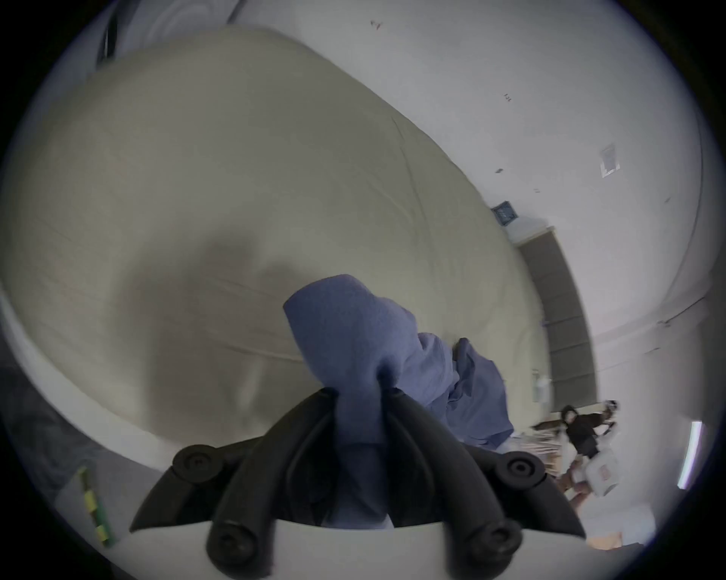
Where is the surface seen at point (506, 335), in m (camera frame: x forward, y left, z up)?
(0.507, -0.401, -0.126)

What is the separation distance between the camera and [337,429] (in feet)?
0.241

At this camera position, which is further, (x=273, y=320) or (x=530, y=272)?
(x=530, y=272)

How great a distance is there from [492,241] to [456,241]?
1.334 ft

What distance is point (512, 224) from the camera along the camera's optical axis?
120.6 cm

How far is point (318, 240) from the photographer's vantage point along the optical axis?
0.214 metres

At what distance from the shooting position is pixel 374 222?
28.1cm

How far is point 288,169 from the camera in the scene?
8.49 inches

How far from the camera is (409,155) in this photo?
0.483m

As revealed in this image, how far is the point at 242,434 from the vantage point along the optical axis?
117mm

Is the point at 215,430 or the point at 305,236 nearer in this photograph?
the point at 215,430

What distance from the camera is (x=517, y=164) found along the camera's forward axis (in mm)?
847

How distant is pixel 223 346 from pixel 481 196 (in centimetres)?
137.7

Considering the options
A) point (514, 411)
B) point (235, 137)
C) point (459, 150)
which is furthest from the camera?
point (459, 150)

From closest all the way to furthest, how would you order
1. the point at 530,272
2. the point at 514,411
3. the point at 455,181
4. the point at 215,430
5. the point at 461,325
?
the point at 215,430, the point at 461,325, the point at 514,411, the point at 455,181, the point at 530,272

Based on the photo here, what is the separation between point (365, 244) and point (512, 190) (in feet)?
4.227

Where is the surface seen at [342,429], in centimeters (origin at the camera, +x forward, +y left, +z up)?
(7.3, 0.8, -5.5)

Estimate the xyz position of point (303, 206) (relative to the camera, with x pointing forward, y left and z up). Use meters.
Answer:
(0.214, 0.065, 0.091)

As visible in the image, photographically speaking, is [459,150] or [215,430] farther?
[459,150]

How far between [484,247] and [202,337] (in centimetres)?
72.1

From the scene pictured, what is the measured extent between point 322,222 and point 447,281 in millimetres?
242

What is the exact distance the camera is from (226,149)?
0.169m

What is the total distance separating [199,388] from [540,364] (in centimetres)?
115.2
